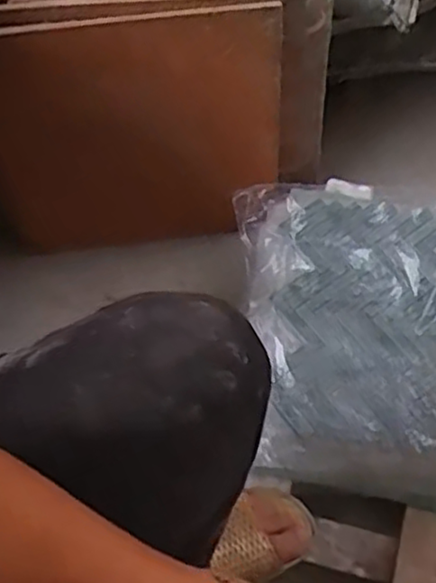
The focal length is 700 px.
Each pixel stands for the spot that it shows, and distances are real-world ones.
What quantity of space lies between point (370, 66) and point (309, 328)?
34.1 cm

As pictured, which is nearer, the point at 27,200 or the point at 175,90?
the point at 175,90

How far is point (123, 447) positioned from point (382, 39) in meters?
0.602

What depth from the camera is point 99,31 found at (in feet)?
2.069

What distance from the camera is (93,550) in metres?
0.352

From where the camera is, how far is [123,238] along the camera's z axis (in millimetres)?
910

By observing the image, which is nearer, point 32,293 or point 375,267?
point 375,267

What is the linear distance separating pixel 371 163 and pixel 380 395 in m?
0.394

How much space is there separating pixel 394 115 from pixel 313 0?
32.4 centimetres

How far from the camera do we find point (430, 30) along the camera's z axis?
0.819 m

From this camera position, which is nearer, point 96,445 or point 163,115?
point 96,445

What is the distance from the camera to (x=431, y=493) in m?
0.709

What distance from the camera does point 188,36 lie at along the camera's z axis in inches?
26.02

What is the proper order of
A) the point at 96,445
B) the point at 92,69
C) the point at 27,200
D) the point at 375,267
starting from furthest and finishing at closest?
the point at 27,200, the point at 375,267, the point at 92,69, the point at 96,445

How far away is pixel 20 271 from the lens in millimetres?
888

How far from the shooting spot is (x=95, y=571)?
1.151ft

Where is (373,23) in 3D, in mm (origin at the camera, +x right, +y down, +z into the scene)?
(173, -298, 770)

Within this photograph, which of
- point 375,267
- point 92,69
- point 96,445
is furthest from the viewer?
point 375,267

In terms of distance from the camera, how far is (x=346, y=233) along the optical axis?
2.498 ft

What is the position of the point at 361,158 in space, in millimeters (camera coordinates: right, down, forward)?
(201, -186, 975)

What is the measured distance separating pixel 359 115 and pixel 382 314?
339 mm

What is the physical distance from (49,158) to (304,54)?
31.0 centimetres

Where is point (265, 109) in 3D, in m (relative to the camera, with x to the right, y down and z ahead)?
(0.053, -0.202, 0.775)
